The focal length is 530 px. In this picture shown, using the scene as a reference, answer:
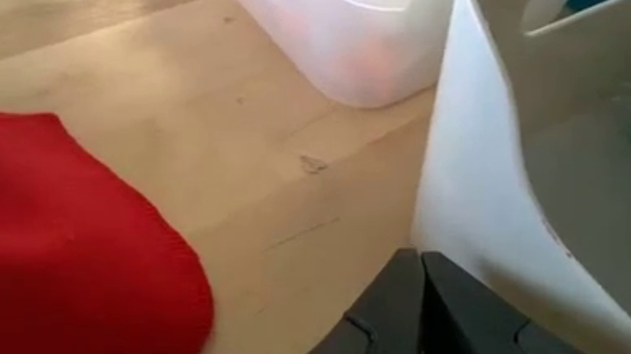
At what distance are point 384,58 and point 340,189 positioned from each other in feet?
0.144

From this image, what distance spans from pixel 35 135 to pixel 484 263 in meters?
0.127

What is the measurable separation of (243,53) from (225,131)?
0.037 metres

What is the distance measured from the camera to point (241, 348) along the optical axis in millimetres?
132

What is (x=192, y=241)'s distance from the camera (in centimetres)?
14.8

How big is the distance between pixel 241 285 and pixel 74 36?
4.34 inches

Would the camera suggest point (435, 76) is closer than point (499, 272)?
No

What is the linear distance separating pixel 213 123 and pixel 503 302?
119 millimetres

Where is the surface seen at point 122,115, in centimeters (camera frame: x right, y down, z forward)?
(-6.0, -1.9, 17.3)

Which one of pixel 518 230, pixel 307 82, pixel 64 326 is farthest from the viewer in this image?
pixel 307 82

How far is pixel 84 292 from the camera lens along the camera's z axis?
0.389ft

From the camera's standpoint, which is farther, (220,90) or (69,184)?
(220,90)

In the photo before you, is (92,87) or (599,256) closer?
(599,256)

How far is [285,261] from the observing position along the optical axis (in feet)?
0.483

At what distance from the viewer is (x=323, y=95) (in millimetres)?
186

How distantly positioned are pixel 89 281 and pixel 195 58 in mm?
96

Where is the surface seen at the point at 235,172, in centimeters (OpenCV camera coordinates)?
(-2.4, -0.1, 16.3)

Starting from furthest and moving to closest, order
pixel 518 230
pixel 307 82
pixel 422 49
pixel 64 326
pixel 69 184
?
pixel 307 82, pixel 422 49, pixel 69 184, pixel 64 326, pixel 518 230

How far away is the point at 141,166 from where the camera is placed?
0.162 meters

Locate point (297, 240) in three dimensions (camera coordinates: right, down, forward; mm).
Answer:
(-5, 18, 151)

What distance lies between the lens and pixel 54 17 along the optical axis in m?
0.196

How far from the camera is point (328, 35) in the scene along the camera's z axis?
169 millimetres

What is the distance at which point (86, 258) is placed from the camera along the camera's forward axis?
12.2cm
